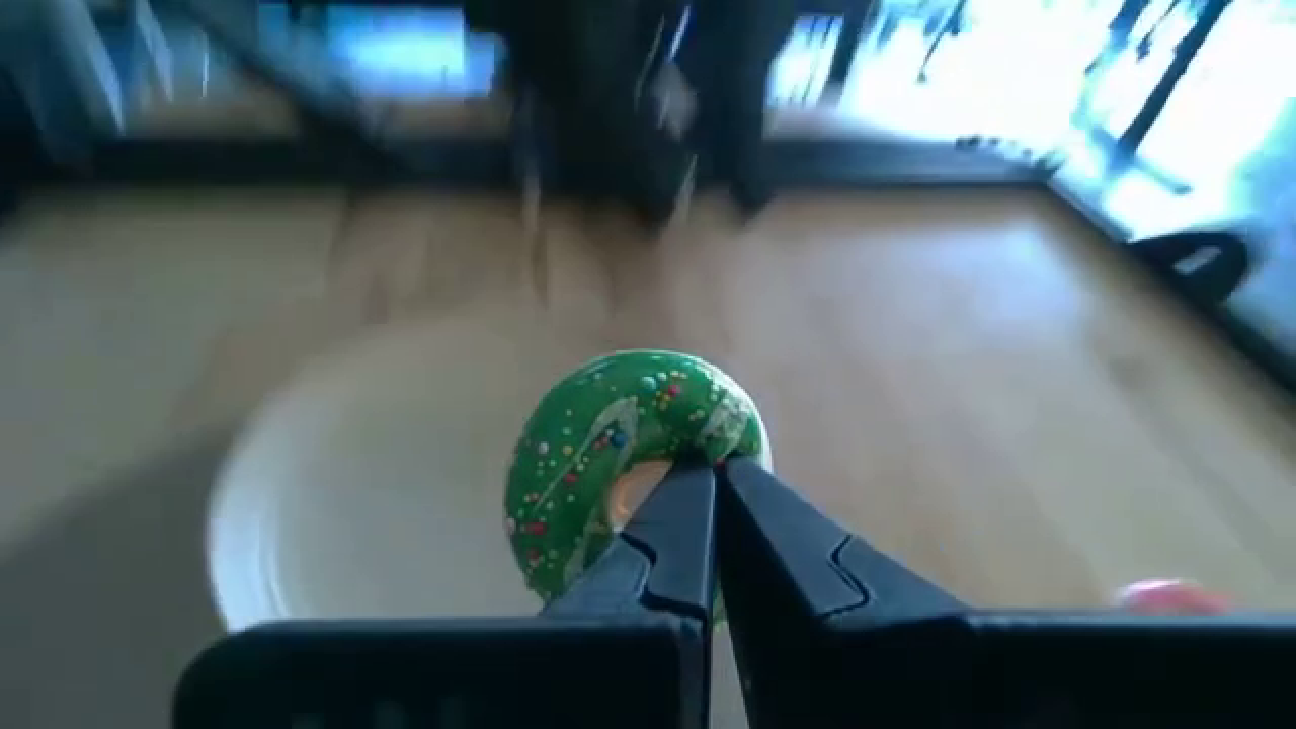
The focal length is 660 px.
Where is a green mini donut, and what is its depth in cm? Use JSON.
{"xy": [651, 406], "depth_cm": 10.6}
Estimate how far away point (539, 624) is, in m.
0.035
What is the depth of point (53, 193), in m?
0.405
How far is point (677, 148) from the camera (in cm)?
43.5
